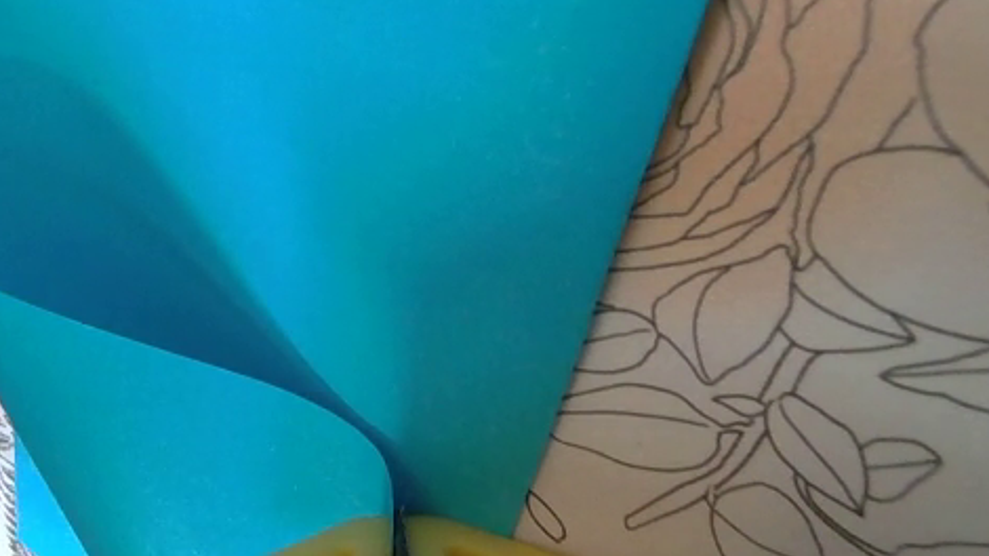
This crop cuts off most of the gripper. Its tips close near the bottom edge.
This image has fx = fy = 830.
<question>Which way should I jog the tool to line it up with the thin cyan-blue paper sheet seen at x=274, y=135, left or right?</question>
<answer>left</answer>
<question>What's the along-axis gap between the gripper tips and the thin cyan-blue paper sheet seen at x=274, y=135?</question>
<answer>1 centimetre</answer>
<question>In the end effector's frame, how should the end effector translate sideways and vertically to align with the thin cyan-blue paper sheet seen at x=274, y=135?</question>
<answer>13 mm left / 46 mm up</answer>
